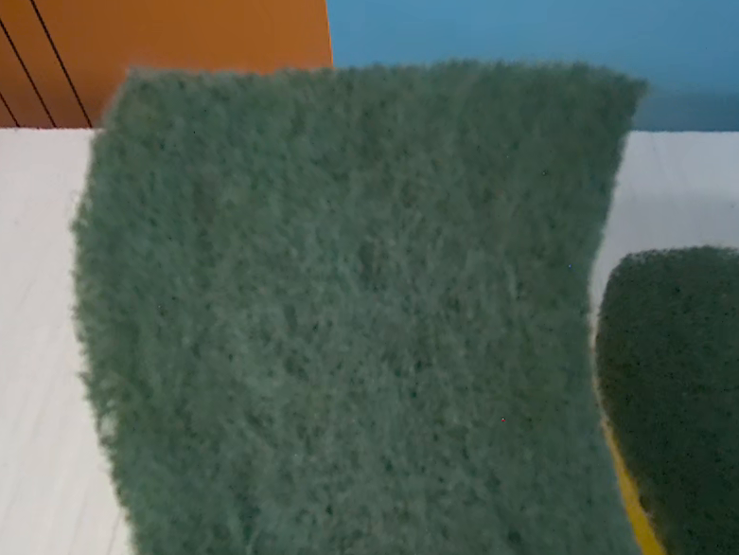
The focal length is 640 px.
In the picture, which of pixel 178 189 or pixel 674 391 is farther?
pixel 674 391

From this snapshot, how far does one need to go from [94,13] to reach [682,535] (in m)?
0.45

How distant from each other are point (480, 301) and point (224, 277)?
0.101 feet

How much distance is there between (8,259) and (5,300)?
14mm

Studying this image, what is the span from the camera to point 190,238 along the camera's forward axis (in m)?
0.08

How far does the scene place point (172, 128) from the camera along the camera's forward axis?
85mm

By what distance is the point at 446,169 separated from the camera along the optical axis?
3.07 inches

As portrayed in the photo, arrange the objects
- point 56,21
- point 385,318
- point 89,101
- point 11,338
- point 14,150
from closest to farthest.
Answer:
point 385,318
point 11,338
point 14,150
point 56,21
point 89,101

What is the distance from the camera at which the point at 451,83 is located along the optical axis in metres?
0.08

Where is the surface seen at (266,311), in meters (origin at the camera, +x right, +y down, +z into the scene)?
(-0.012, 0.004, 0.078)

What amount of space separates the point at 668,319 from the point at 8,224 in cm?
17.6

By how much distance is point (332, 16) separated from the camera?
1.218 ft

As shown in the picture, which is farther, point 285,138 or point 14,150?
point 14,150

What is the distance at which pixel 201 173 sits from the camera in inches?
3.27

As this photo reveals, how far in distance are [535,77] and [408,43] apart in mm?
300

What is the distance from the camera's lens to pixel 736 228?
175 millimetres

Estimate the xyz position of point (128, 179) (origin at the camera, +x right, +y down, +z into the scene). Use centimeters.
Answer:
(-2.9, -1.1, 8.5)

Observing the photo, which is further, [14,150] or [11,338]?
[14,150]

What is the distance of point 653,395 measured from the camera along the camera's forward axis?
0.12 metres

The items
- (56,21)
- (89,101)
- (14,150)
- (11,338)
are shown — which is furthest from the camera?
(89,101)

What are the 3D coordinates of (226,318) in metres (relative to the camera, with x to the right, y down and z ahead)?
(-0.017, 0.005, 0.078)

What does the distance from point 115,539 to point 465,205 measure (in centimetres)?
10.2

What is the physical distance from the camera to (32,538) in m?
0.13
